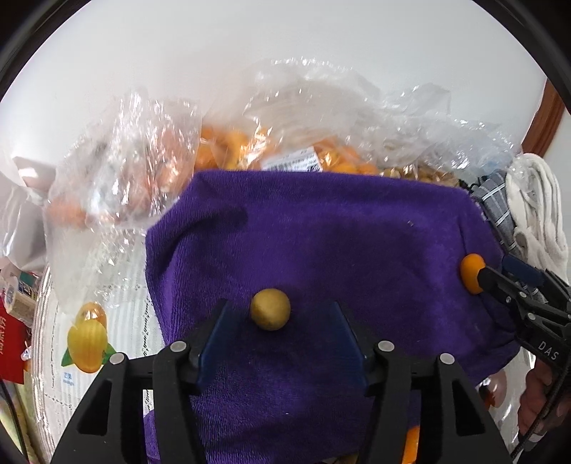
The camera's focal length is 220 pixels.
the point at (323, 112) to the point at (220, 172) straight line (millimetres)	125
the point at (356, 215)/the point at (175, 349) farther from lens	point at (356, 215)
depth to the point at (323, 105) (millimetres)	191
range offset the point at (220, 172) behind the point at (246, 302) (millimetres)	23
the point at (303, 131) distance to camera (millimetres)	199
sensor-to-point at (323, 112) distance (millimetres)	195
